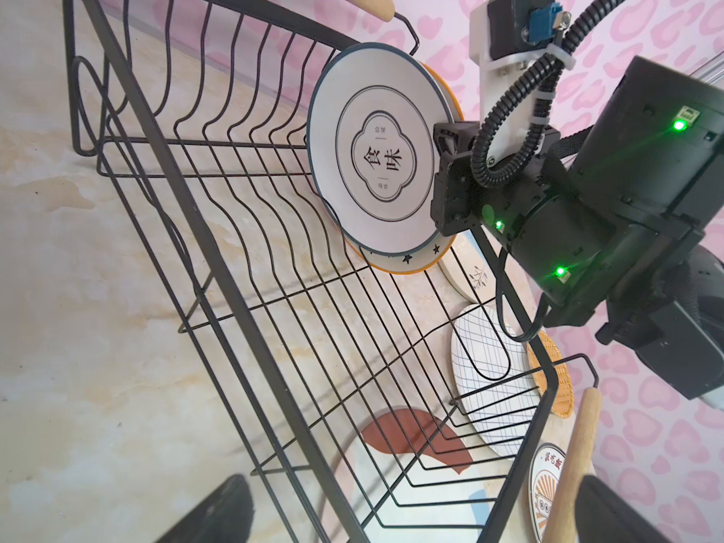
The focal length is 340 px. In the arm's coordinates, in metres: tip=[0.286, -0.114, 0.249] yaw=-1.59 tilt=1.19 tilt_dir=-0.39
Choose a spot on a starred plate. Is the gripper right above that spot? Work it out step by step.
Starred plate: pixel (410, 262)
Spot straight below the gripper: (178, 527)
Offset right in the image ~ 0.142 m
Offset up in the image ~ 0.251 m
Image right, in the arm's axes = (cos(yaw), sin(yaw)) = (cos(-1.59), sin(-1.59)) = (-0.019, -1.000)
Image up, in the arm's axes = (-sin(yaw), cos(yaw)) = (1.000, -0.019)
Move = offset right * image right + offset up * image up = 0.142 * (-0.019, -1.000) + 0.251 * (1.000, -0.019) = (0.248, -0.147) m
Goal = tip + move = (0.286, -0.114) + (0.248, -0.147) = (0.534, -0.261) m
Length of the move = sqrt(0.248**2 + (-0.147)**2) = 0.288 m
Lined up (within 0.02 m)? 0.288 >= 0.02, so no
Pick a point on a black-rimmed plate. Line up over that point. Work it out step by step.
Black-rimmed plate: pixel (379, 156)
Spot straight below the gripper: (178, 527)
Offset right in the image ~ 0.063 m
Offset up in the image ~ 0.330 m
Image right, in the arm's axes = (cos(yaw), sin(yaw)) = (cos(-1.59), sin(-1.59)) = (-0.019, -1.000)
Image up, in the arm's axes = (-sin(yaw), cos(yaw)) = (1.000, -0.019)
Move = offset right * image right + offset up * image up = 0.063 * (-0.019, -1.000) + 0.330 * (1.000, -0.019) = (0.329, -0.069) m
Goal = tip + move = (0.286, -0.114) + (0.329, -0.069) = (0.615, -0.183) m
Length of the move = sqrt(0.329**2 + (-0.069)**2) = 0.336 m
Lined up already (within 0.02 m)? 0.336 >= 0.02, so no
